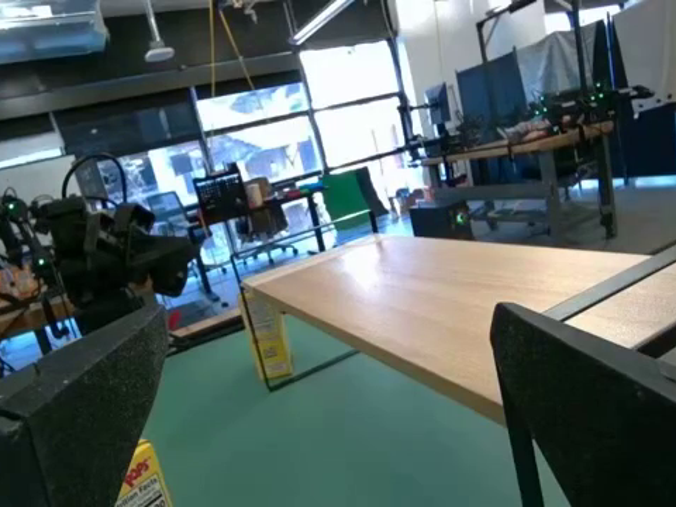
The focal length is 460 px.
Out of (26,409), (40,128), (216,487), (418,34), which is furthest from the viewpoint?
(418,34)

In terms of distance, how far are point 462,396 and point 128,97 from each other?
5142 mm

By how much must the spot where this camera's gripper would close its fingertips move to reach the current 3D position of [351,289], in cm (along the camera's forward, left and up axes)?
(31.3, -1.0, -1.4)

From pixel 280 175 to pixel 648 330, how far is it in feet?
16.13

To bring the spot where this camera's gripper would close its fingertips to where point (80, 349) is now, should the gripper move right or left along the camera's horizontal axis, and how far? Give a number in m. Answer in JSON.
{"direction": "left", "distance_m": 0.046}

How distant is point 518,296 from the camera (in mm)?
317

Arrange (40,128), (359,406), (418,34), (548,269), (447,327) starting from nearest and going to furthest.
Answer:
1. (447,327)
2. (548,269)
3. (359,406)
4. (40,128)
5. (418,34)

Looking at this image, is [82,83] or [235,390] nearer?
[235,390]

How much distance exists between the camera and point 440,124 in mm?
4528

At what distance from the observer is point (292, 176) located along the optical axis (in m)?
5.05

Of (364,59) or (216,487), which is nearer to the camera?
(216,487)

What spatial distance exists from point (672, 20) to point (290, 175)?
162.52 inches

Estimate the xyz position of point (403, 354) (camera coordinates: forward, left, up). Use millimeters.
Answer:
(274, -38, -59)

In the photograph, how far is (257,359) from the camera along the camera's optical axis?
0.60 metres

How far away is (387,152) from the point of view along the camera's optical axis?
5.24 meters

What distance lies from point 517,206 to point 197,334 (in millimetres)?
3839

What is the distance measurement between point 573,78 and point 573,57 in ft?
0.62

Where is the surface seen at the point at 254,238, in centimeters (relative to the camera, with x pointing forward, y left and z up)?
(472.1, 87.9, 15.4)

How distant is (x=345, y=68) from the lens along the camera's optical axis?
505.8cm

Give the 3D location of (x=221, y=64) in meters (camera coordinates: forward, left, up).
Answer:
(4.753, 1.235, 2.007)

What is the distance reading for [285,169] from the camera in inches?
197.66

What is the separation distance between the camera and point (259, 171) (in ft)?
16.26

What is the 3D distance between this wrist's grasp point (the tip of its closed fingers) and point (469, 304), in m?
0.23

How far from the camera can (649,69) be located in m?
5.10

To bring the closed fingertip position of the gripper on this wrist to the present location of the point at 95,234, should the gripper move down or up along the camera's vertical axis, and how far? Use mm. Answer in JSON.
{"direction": "up", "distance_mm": 42}

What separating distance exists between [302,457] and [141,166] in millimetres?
4791

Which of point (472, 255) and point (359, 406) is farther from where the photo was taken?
point (359, 406)
